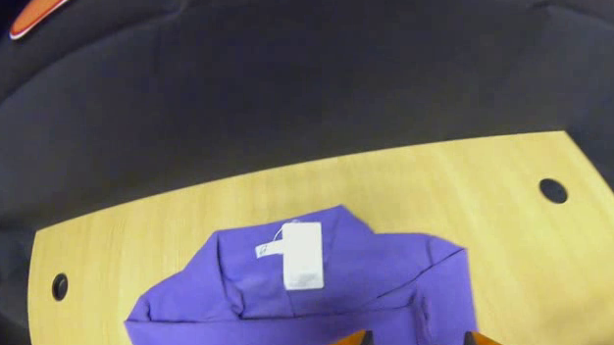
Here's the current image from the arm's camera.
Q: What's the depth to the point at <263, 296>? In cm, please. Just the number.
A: 36.6
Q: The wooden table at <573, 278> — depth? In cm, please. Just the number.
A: 28.3
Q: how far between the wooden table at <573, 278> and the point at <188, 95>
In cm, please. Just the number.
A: 55.2
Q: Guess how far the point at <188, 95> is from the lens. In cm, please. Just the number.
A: 32.8
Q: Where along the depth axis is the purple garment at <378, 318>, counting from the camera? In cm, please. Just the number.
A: 31.3
